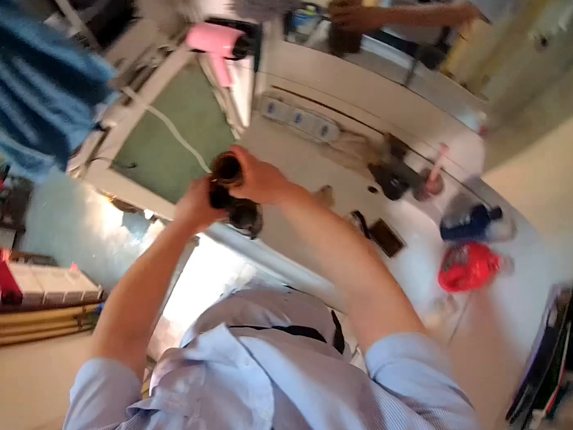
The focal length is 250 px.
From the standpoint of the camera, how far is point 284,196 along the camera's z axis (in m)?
0.423

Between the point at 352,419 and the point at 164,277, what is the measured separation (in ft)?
1.029

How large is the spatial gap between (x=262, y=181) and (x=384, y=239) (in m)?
0.499

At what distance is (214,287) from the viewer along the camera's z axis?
1.243 metres

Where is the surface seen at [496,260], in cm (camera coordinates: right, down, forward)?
(45.8, 8.7, 40.3)

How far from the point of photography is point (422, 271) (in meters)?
0.650

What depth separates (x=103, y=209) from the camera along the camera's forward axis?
1.398 meters

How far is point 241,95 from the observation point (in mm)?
696

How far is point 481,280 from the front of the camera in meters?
0.437

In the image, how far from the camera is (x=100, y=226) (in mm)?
1391

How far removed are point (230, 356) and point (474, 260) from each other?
540 millimetres

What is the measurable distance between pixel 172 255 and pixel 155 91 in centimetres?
39.3

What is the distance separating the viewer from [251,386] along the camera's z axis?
0.732 ft

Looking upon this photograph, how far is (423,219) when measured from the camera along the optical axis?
2.234 feet

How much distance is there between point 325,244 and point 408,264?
49.0 cm

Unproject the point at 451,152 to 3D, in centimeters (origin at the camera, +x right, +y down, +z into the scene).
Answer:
(42.6, -16.7, 53.8)

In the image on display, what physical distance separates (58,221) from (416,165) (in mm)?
2265

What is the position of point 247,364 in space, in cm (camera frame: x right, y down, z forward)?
(-4.1, 16.3, 24.1)
